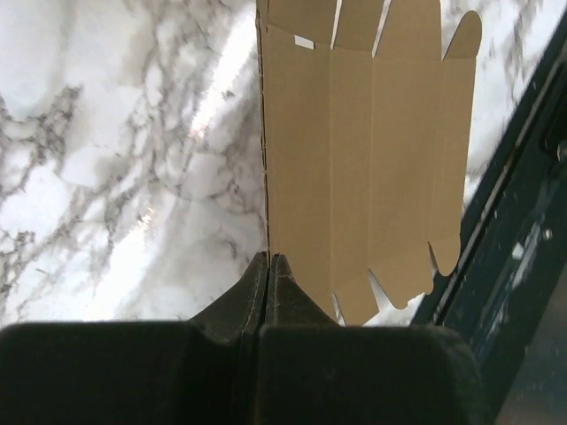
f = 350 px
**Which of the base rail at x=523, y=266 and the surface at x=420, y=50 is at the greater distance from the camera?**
The base rail at x=523, y=266

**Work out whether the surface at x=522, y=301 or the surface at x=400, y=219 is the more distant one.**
The surface at x=522, y=301

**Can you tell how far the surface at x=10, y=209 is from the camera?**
26.6 cm

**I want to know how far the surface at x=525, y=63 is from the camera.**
39.2 cm

